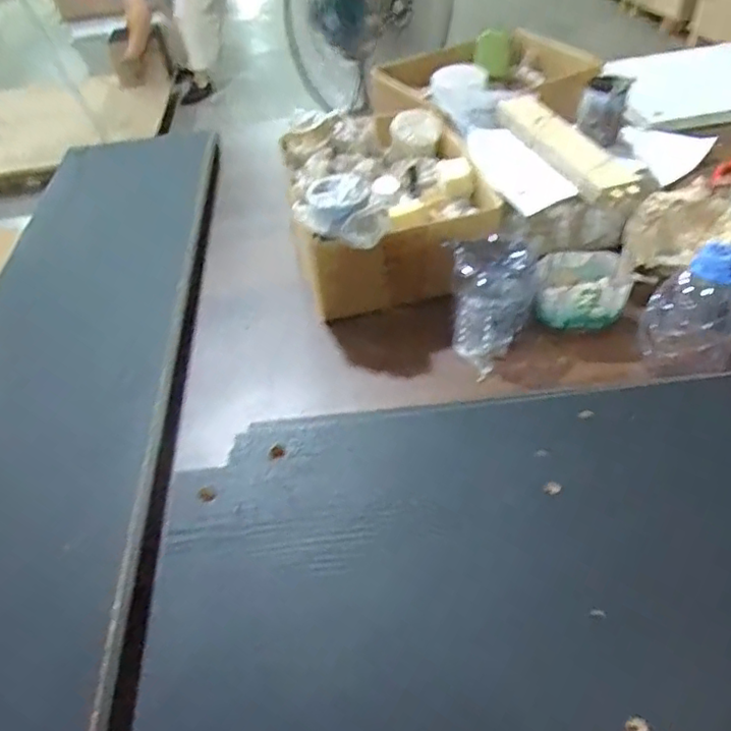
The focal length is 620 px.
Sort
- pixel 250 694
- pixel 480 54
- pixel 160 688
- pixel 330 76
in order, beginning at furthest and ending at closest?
pixel 330 76
pixel 480 54
pixel 250 694
pixel 160 688

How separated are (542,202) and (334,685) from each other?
1.912 feet

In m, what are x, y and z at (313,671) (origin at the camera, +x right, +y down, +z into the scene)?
(-0.040, 0.235, 0.480)

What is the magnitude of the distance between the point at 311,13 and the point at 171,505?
101.2 centimetres

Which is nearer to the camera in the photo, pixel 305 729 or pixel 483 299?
pixel 305 729

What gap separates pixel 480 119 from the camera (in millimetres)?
881

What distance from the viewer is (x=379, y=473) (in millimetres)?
504

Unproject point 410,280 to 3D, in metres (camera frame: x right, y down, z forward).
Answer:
(0.055, -0.103, 0.757)

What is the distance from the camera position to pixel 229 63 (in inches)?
103.76

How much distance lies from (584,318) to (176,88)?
89.28 inches

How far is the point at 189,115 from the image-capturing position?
257.5 centimetres

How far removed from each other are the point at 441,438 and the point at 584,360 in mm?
267

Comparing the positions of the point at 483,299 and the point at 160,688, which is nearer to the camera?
the point at 160,688

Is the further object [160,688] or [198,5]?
[198,5]

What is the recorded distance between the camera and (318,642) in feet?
1.568

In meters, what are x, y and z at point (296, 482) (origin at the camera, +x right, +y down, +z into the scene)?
(-0.052, 0.088, 0.472)

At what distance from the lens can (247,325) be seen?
787 millimetres

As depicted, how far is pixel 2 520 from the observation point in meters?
0.602

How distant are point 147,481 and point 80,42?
6.973 feet

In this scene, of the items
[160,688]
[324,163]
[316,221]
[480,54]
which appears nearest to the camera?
[160,688]

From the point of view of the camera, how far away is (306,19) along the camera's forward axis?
3.778ft

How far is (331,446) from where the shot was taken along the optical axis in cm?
49.4

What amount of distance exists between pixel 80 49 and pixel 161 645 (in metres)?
2.381
